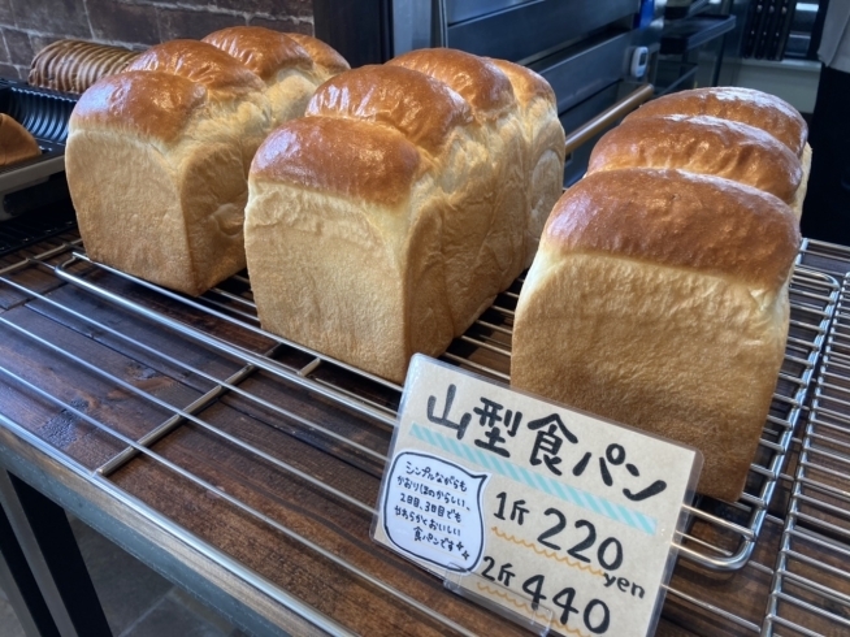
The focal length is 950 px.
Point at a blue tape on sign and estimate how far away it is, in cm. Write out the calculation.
Pixel: (538, 480)
Opposite edges: (411, 430), (655, 527)
Size in the image = √((655 - 411)² + (527 - 430)²) = 263 px
Actual size ≈ 11.3 cm
Depth = focal length × actual size / size in the image = 950 × 11.3 / 263 = 40.8 cm
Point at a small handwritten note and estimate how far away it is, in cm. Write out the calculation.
Pixel: (434, 511)
Opposite edges: (400, 453), (471, 570)
Size in the image = √((471 - 400)² + (570 - 453)²) = 137 px
Actual size ≈ 6.1 cm
Depth = focal length × actual size / size in the image = 950 × 6.1 / 137 = 42.3 cm
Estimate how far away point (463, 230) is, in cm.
58.3
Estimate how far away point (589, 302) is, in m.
0.47
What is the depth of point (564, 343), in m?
0.49
